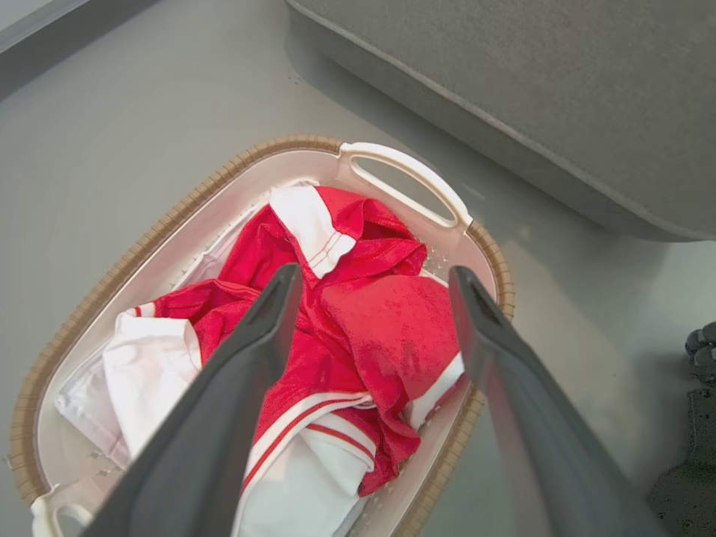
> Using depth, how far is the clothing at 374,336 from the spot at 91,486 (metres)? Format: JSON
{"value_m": 0.19}
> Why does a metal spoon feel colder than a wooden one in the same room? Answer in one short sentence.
Metal conducts heat away from your hand faster than wood does.
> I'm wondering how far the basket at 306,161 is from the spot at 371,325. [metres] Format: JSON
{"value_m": 0.15}
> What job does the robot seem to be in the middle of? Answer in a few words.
Picking up laundry
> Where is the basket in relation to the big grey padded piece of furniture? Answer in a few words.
On the floor next to it
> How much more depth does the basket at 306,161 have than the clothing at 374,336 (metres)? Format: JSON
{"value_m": 0.06}
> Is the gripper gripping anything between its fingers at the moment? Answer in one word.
No
